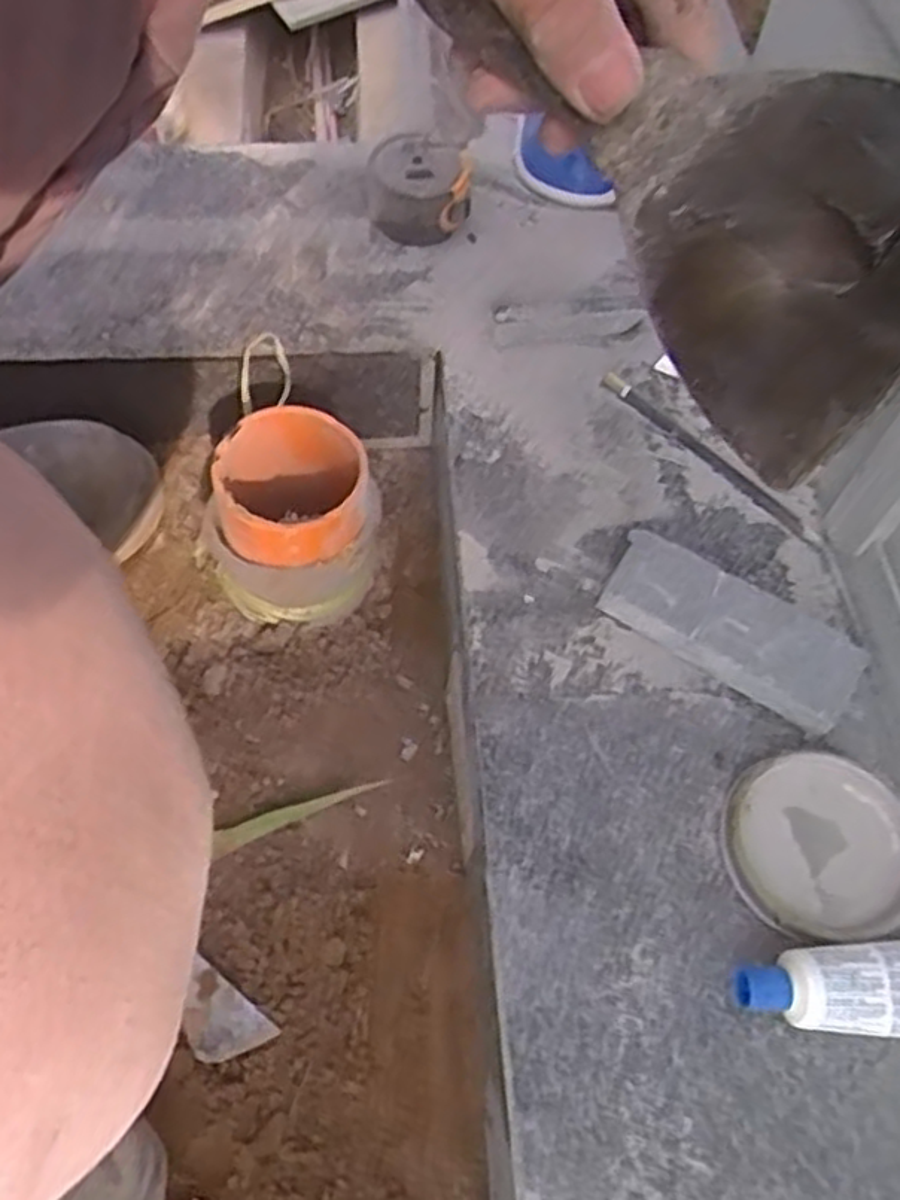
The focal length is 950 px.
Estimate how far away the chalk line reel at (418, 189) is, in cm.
62.8
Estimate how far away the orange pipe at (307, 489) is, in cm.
55.1
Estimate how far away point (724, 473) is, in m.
0.549
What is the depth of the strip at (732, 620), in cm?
48.3
